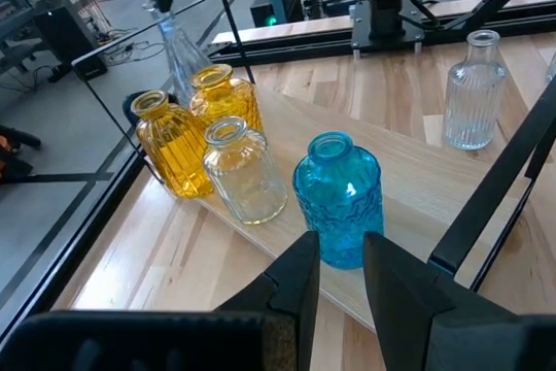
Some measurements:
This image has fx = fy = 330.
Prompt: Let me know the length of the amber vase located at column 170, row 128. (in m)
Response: 0.118

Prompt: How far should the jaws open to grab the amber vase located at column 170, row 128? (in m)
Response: 0.062

